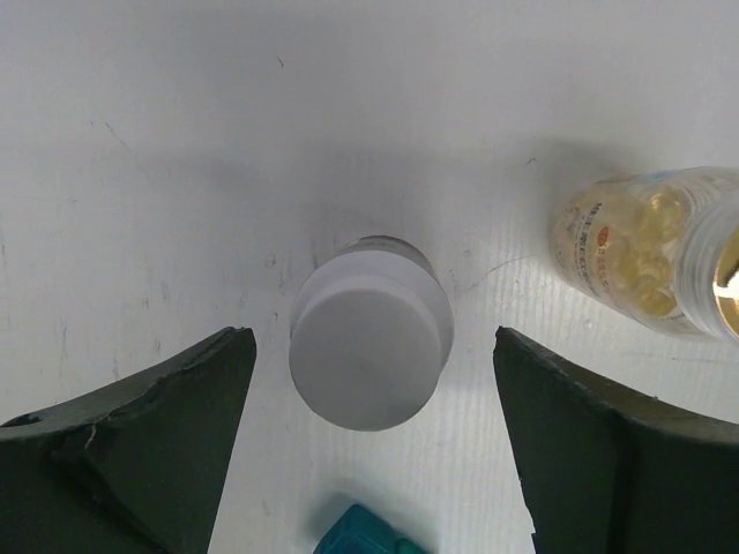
Input: For the white cap at [370, 346] and pixel [610, 485], whose distance to the camera is larger?
[A] the white cap at [370, 346] [B] pixel [610, 485]
Output: A
Input: Of the two, pixel [529, 69] and pixel [67, 312], which one is farther back?
[A] pixel [67, 312] [B] pixel [529, 69]
Output: A
Input: Let me know the depth of pixel [365, 418].
[A] 55 mm [B] 26 mm [C] 116 mm
Output: C
Input: From the camera, how far is pixel [438, 81]?
[A] 183 mm [B] 293 mm
Output: A
